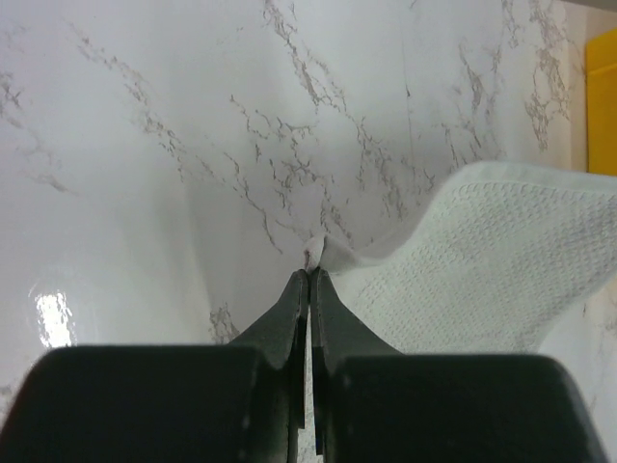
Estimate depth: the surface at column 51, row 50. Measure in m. 0.181
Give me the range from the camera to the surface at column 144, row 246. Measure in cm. 20.2
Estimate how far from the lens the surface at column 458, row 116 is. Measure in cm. 29.6
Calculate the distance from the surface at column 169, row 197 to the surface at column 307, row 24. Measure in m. 0.139
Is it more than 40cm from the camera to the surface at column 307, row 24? No
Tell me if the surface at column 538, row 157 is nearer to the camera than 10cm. No
